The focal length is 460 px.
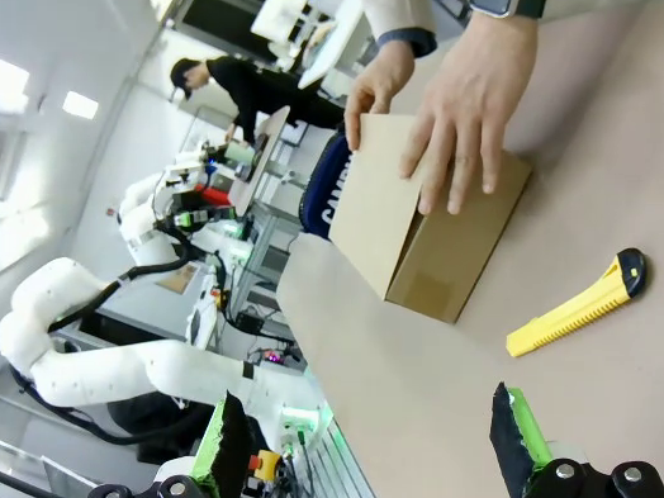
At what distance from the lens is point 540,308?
362mm

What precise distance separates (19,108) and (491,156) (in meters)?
3.32

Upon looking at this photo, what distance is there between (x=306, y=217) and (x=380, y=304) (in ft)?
0.94

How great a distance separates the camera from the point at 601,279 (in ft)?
0.98

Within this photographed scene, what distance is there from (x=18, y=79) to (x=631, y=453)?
3.34 meters

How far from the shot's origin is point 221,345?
8.972 ft

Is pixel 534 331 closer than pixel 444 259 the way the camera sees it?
Yes

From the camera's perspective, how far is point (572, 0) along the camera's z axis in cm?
44.2

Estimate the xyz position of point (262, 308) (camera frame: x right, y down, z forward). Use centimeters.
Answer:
(-40.6, 34.6, 267.0)

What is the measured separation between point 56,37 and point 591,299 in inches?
140.79

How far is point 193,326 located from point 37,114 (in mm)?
2069

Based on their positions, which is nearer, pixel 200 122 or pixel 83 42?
pixel 83 42

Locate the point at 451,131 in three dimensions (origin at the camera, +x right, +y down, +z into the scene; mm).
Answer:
(101, -101, 376)

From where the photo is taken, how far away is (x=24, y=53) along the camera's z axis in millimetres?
2318

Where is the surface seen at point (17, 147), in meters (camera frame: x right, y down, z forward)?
(-2.293, -0.749, 2.751)

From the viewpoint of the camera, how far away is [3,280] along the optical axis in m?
3.35

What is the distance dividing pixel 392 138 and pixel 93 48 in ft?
13.43

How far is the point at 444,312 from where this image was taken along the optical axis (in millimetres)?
460

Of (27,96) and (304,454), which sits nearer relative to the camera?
(304,454)

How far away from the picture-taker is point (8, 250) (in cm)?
331.6

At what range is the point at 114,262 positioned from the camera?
5.72 m

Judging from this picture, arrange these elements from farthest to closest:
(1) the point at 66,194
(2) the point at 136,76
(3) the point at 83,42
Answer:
(2) the point at 136,76, (1) the point at 66,194, (3) the point at 83,42

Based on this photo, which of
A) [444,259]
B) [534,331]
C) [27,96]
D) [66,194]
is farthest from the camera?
[66,194]
